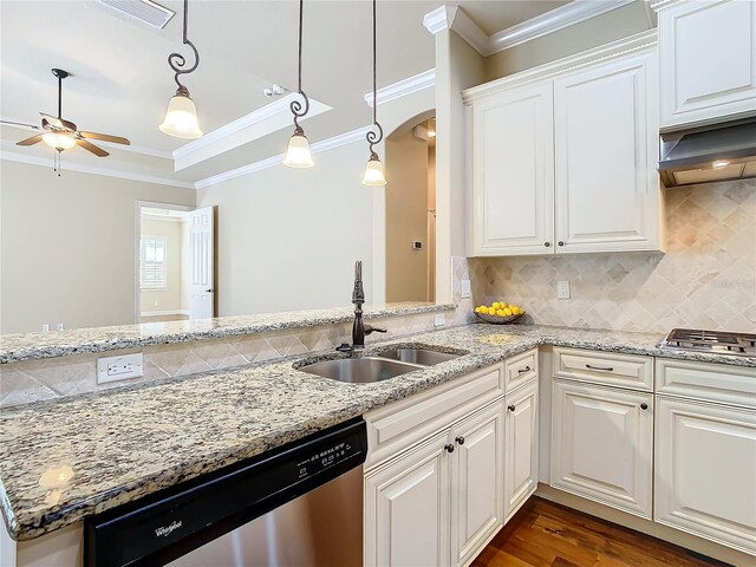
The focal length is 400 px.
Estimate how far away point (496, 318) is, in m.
2.614
